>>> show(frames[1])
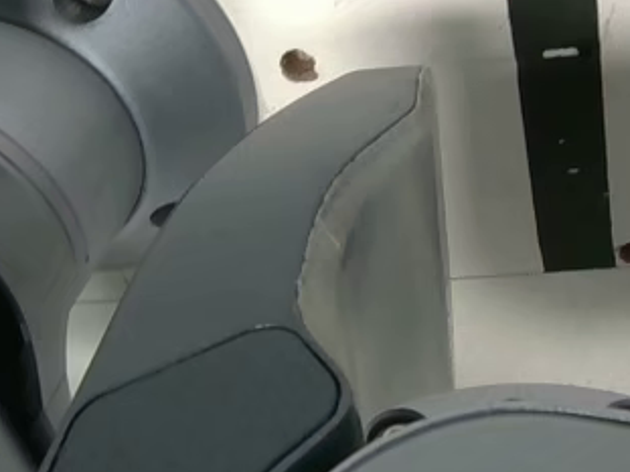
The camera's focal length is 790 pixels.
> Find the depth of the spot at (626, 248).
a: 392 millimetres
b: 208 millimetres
b
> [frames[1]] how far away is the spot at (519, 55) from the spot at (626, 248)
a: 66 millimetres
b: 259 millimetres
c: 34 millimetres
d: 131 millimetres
a
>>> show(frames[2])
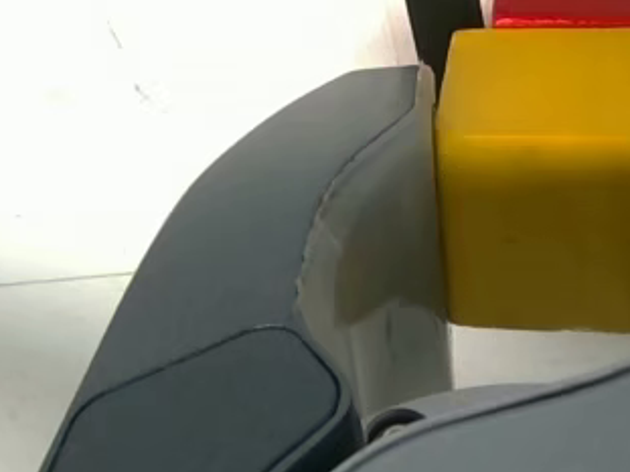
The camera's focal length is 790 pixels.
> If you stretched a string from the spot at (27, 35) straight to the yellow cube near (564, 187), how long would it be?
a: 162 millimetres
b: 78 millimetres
a
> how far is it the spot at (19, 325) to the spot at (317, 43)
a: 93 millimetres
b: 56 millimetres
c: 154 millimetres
c
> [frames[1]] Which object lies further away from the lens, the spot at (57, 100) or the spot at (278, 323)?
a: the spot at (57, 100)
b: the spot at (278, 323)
a
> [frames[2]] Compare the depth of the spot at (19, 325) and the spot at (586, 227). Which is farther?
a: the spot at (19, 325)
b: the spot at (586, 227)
a
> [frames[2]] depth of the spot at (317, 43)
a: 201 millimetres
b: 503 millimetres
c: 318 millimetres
a
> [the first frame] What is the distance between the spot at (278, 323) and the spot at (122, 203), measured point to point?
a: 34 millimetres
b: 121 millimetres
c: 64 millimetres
b
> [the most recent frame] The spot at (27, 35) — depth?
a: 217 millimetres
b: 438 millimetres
a
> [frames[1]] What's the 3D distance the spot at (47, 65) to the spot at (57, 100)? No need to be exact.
9 millimetres
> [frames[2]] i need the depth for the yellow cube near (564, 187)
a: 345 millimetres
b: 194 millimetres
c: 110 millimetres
c
